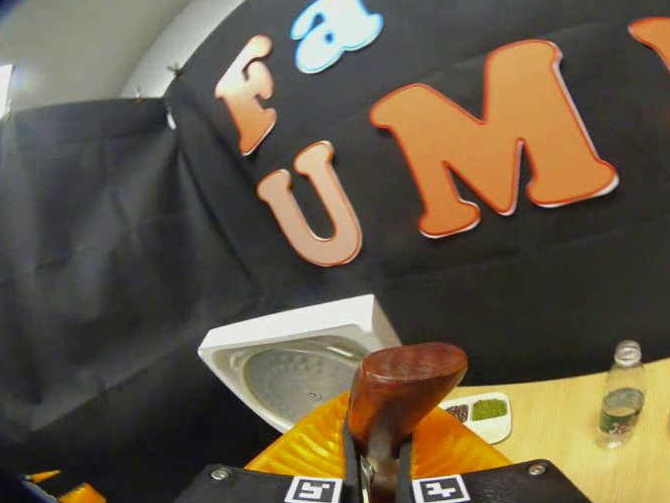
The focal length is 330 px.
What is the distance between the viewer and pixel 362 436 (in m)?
0.09

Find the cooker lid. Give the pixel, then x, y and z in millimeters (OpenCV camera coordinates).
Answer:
(291,361), at (-46, 125, 302)

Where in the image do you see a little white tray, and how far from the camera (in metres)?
(483, 414), 0.488 metres

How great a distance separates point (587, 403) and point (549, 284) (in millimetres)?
272

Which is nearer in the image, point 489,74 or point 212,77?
point 489,74

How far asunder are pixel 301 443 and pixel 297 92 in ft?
2.46

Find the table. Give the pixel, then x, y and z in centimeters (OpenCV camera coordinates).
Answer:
(570, 451), at (34.6, 35.8, 29.1)

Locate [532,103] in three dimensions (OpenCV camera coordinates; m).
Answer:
(0.311, -0.274, 0.388)

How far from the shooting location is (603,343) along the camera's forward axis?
0.43 m

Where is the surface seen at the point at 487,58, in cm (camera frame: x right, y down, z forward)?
(24.5, -37.4, 39.9)

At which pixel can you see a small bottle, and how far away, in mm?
(618, 396), 229 mm

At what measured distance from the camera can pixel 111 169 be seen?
0.76 m

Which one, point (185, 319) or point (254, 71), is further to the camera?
point (185, 319)

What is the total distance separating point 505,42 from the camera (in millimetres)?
365

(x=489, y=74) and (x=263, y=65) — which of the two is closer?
(x=489, y=74)

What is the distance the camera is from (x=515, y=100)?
15.86 inches

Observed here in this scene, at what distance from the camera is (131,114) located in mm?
841

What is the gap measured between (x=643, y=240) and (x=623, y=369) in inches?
10.92

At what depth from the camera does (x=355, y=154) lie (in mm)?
626

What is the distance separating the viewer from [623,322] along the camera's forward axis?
0.40 metres

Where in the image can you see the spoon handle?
(399,391)

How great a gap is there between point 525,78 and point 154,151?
1.04 m
